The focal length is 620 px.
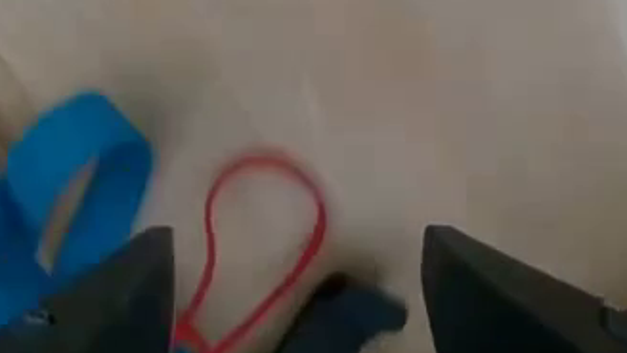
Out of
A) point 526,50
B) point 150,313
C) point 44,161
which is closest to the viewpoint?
point 150,313

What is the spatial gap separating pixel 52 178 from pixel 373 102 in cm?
8.4

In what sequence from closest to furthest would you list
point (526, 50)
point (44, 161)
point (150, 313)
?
point (150, 313)
point (44, 161)
point (526, 50)

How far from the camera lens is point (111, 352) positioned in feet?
0.224

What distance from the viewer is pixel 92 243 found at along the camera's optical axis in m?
0.164

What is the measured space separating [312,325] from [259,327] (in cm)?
1.9

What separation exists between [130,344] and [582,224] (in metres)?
0.146

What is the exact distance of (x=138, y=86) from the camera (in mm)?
161

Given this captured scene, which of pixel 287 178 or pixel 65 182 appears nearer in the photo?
pixel 65 182

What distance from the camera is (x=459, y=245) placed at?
0.343ft

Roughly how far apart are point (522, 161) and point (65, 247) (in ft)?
0.417

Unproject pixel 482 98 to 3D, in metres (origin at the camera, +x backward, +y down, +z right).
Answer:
(-0.168, -0.021, 0.044)

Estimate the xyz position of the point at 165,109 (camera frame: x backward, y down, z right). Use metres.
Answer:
(-0.164, -0.018, -0.040)

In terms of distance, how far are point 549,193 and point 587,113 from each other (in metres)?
0.024

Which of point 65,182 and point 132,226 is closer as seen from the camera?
point 65,182

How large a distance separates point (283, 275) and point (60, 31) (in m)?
0.093

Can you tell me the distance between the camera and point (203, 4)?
15.4 centimetres

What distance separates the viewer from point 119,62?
15.8 centimetres

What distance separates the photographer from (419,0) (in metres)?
0.157

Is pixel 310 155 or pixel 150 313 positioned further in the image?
pixel 310 155

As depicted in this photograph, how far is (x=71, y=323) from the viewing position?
6.7cm

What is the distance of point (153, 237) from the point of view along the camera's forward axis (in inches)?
3.69

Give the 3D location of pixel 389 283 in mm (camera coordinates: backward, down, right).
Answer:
(-188, 31, 22)
